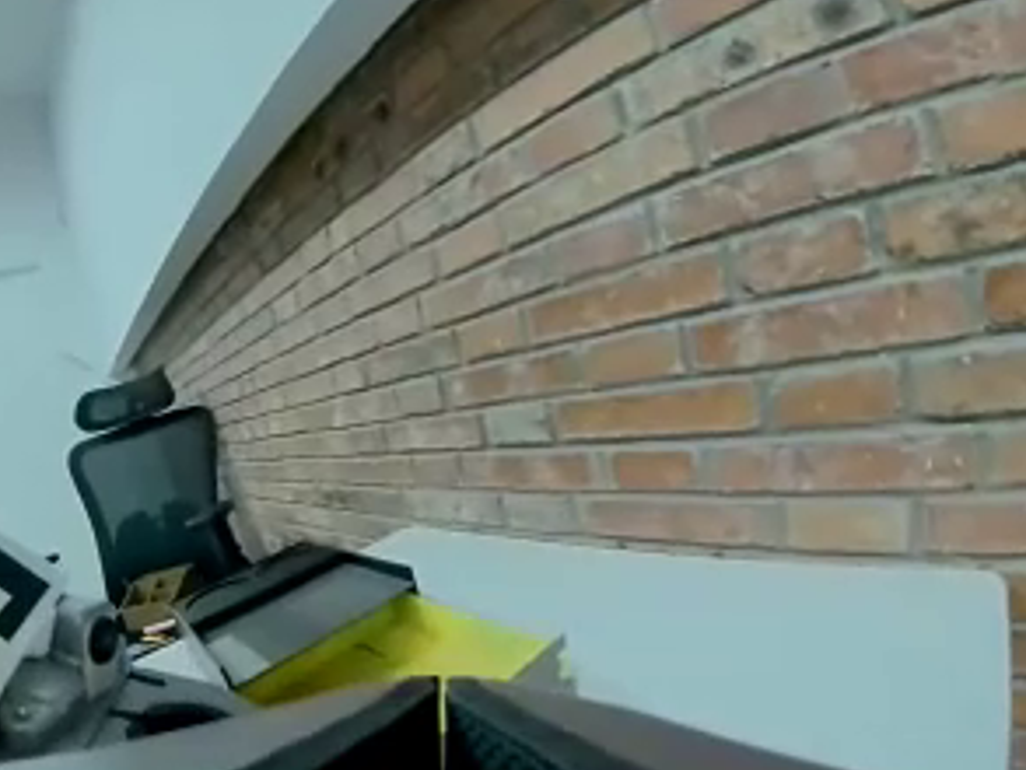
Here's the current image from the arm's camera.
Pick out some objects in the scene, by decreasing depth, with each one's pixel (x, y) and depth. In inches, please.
1. black office chair: [145, 474], 58.9 in
2. yellow box: [407, 635], 19.8 in

